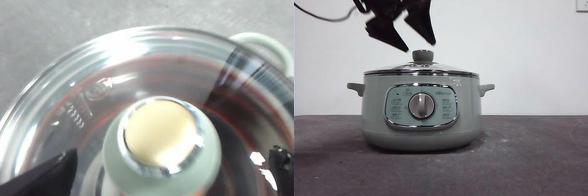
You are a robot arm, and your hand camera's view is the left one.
The knob seen at 162,150 is approximately 3.8cm in width.
The camera is separated from the knob seen at 162,150 by 14.9cm.
